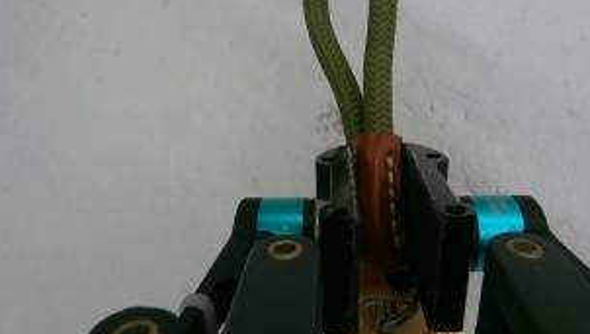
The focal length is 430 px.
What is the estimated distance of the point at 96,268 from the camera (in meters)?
0.18

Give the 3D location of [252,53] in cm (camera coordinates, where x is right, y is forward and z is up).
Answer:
(-1.8, 19.2, 5.1)

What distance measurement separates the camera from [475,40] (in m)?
0.17

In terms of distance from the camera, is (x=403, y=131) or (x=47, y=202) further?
(x=47, y=202)

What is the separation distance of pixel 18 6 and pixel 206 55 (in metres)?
0.11

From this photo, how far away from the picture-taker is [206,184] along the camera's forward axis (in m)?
0.18

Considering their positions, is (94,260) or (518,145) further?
(94,260)

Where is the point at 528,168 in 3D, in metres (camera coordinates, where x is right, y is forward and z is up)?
(0.087, 0.151, -0.001)

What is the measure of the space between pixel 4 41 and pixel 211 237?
155mm

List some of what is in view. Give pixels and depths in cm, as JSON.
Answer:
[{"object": "leather keychain", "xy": [376, 200], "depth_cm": 9.8}]

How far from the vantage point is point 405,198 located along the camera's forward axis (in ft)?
0.32

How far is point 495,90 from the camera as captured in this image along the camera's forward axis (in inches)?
6.37

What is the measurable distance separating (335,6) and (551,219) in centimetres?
12.5

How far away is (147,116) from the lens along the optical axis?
196mm

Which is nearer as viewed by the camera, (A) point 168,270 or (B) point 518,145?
(B) point 518,145

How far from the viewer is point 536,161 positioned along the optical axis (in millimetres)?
151

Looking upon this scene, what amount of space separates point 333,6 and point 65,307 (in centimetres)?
17.0

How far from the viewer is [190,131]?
0.19m
